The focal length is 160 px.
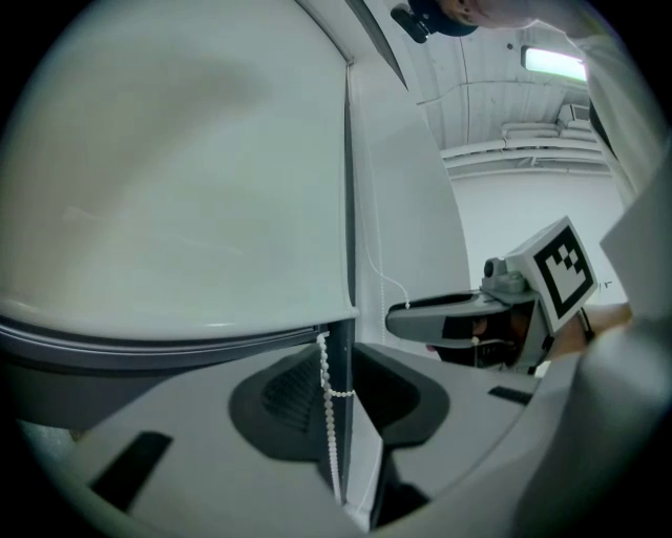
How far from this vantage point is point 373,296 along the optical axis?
0.327 meters

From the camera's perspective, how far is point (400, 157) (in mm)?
332

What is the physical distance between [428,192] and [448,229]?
91mm

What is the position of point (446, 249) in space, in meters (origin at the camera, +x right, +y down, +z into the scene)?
(0.203, -0.033, 0.257)

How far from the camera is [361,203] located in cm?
37.9

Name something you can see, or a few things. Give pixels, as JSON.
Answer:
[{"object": "chain", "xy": [332, 420]}]

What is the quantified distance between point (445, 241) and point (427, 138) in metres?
0.273

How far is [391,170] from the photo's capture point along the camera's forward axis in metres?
0.343

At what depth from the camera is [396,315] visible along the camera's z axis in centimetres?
14.7

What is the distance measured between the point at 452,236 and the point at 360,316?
0.244 meters

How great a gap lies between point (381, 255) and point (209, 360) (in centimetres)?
33.4

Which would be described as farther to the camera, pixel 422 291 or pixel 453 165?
pixel 453 165

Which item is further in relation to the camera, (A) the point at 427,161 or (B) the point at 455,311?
(A) the point at 427,161

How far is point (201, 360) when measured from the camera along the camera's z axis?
0.401 feet

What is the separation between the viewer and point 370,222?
0.358 metres

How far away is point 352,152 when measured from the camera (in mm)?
418

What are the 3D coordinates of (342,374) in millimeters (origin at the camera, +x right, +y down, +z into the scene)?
(14, 223, 294)

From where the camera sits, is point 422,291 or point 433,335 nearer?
point 433,335
